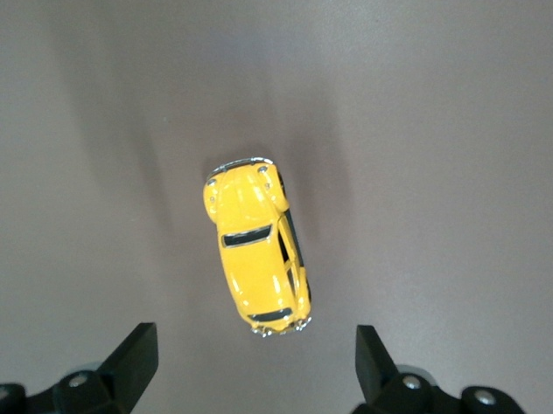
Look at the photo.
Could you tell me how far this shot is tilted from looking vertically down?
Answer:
approximately 13°
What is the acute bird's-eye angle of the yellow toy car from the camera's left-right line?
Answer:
approximately 75°
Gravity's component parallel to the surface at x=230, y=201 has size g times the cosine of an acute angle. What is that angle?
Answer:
approximately 76°
